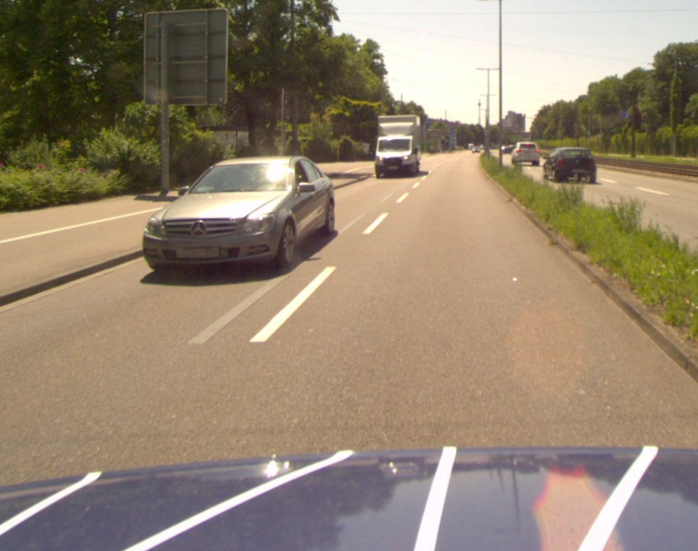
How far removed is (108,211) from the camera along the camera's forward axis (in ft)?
50.7

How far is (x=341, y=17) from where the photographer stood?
117 feet

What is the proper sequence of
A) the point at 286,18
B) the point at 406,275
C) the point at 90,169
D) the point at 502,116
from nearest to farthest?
the point at 406,275 < the point at 90,169 < the point at 502,116 < the point at 286,18

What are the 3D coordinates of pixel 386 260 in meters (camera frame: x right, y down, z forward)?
(0.61, -0.22, 8.84)

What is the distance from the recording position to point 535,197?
12588 millimetres

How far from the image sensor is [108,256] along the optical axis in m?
9.77

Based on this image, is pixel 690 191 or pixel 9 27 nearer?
pixel 690 191

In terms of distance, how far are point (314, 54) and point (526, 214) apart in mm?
23750

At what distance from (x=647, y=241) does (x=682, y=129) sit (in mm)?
59150

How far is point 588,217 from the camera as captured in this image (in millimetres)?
9539

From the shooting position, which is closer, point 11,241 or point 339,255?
point 339,255

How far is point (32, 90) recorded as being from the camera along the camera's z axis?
30736 millimetres

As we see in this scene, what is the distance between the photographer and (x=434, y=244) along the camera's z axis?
1002cm

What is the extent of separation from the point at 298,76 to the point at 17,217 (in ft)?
61.7

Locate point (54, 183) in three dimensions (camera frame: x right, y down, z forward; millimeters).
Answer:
(-7167, -2400, 16138)

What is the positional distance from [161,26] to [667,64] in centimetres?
6577

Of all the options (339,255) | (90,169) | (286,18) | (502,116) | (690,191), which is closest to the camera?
(339,255)

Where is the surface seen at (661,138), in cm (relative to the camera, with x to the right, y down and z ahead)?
(3642, -1524, 6240)

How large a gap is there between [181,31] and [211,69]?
64.3 inches

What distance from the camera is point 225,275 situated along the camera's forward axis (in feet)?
27.6

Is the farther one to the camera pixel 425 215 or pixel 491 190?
pixel 491 190

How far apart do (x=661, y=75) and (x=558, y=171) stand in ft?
186

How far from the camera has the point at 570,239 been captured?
26.9 feet
